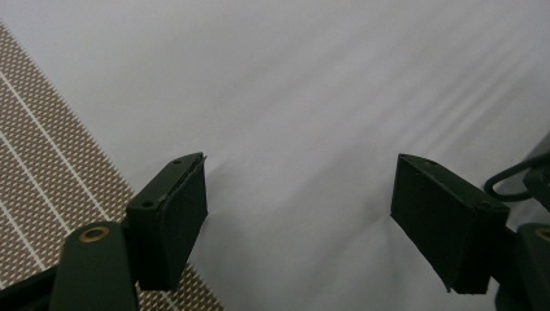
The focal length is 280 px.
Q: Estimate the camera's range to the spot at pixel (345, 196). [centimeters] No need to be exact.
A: Roughly 11 centimeters
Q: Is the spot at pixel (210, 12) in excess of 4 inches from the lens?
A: Yes
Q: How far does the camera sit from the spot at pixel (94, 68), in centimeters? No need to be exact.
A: Roughly 12 centimeters
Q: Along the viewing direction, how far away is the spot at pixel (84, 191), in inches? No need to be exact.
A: Roughly 4 inches
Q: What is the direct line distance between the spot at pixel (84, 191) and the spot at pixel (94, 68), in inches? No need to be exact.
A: Roughly 2 inches
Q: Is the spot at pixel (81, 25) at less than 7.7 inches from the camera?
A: Yes
